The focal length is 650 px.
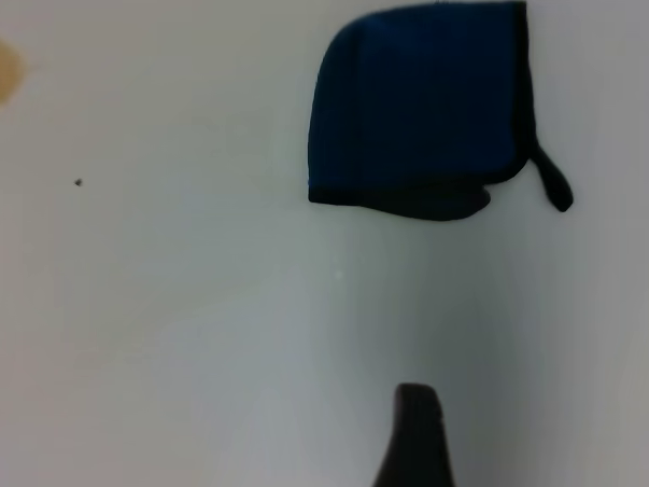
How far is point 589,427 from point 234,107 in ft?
0.953

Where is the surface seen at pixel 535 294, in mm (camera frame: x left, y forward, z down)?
(-128, 399, 31)

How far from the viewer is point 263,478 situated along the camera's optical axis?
386 millimetres

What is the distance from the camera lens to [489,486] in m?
0.385

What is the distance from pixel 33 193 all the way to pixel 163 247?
87 mm

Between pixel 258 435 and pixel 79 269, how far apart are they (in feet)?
0.487

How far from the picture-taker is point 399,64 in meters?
0.411

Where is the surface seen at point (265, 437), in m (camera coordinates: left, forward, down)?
(0.035, 0.388, 0.115)

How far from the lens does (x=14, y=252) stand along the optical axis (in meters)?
0.403

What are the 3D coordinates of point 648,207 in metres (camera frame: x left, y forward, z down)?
(-0.199, 0.407, -0.022)

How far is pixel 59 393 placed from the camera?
39.2 centimetres

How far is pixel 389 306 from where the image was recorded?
39.8 cm

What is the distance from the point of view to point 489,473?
386mm

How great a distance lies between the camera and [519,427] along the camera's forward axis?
0.389 m

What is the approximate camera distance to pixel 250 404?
391 millimetres

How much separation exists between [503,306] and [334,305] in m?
0.102

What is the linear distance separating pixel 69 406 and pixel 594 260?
1.075ft

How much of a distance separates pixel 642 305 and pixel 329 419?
0.200 m
